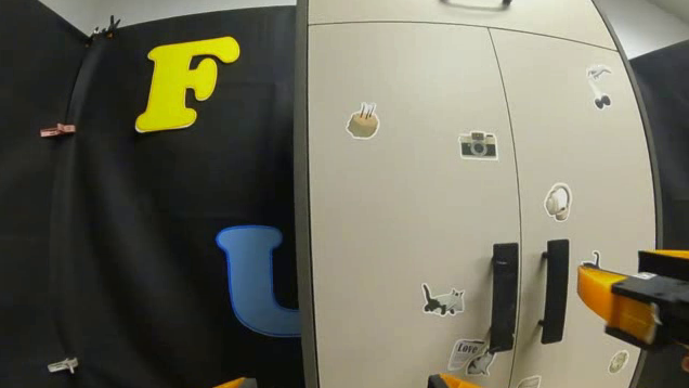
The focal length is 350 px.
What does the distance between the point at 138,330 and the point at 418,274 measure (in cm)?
76.5

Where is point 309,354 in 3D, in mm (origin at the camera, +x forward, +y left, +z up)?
(382, 43, -224)

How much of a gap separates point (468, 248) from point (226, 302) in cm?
62.3

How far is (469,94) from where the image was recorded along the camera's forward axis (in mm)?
420

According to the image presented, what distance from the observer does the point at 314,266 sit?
39.4 cm

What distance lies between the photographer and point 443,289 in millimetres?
389

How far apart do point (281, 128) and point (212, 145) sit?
7.12 inches

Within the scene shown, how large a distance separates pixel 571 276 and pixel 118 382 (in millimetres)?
1081

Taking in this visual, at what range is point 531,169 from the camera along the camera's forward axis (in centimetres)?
40.6

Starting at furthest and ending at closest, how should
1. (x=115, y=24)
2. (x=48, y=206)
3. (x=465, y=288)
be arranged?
(x=115, y=24) > (x=48, y=206) > (x=465, y=288)

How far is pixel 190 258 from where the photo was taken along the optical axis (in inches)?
30.81

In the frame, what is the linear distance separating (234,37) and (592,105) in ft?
3.000

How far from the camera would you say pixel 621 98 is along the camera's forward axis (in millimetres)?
420

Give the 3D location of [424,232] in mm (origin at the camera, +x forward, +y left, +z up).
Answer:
(398, -94, -51)

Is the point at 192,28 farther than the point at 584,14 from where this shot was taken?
Yes

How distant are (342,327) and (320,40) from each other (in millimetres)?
424

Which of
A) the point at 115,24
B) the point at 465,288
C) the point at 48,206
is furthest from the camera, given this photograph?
the point at 115,24

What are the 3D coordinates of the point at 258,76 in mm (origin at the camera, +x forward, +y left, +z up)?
(871, 230, 364)

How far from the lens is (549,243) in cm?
36.0

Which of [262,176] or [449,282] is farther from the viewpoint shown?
[262,176]

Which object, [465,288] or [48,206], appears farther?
[48,206]

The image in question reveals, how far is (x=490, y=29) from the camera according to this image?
0.435m

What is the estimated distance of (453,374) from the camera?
0.377 metres
